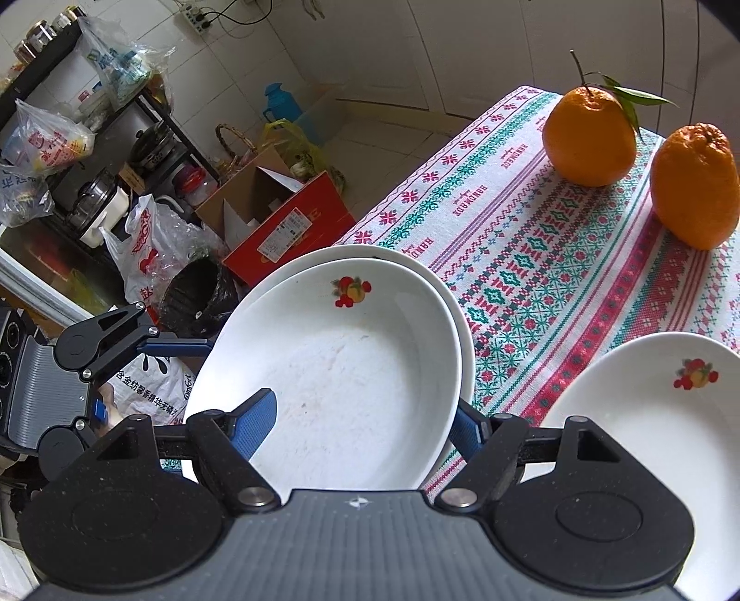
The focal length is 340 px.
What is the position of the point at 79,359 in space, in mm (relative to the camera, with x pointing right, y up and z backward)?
(-205, -31, -191)

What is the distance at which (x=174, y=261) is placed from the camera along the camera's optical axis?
964 mm

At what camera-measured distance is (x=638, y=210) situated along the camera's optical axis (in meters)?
0.193

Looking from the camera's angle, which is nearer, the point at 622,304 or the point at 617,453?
the point at 617,453

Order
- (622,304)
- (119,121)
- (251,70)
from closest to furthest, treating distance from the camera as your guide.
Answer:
(622,304), (119,121), (251,70)

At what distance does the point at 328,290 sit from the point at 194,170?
4.491 feet

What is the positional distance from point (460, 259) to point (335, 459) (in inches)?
6.29

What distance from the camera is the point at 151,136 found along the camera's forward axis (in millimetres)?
1042

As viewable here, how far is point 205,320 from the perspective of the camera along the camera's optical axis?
79.9 centimetres

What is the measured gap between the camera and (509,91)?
0.800 m

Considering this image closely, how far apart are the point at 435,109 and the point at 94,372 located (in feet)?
4.310

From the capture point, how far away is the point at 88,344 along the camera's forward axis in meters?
0.199

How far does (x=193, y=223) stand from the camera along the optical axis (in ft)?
3.558

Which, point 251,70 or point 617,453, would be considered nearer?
point 617,453

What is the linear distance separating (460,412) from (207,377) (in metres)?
0.153

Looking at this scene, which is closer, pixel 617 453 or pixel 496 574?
pixel 496 574

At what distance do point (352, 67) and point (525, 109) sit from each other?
123.0cm

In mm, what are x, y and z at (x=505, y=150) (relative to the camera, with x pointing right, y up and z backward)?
(134, 152, -267)

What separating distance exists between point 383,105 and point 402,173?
400 mm

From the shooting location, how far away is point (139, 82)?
2.357 ft

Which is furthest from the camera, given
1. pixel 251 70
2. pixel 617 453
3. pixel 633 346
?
pixel 251 70

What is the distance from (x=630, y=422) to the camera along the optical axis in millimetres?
144

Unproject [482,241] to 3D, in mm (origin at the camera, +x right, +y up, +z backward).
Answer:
(90, 56, -236)
